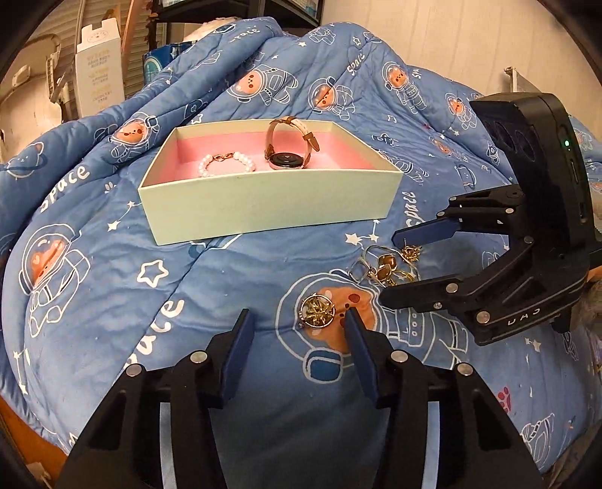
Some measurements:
(1) Pixel (122, 194) to pixel (430, 142), how far, in centimeters? Number only.
Solution: 56
(2) Give me the range from the camera to pixel (234, 300). In centimeters, please. Number only.
Solution: 13
(3) Can you tell how much farther the camera is from pixel (122, 194) than from pixel (329, 283), in centimeters? Number only.
Solution: 3
(4) Please report the distance between the lens and pixel (225, 243). In centimeters, please. Number only.
Solution: 16
(5) Pixel (430, 142) — depth, in centimeters? Number only.
Solution: 41
(6) Quick one: depth of pixel (305, 365), in centimeters? Number only.
Solution: 11
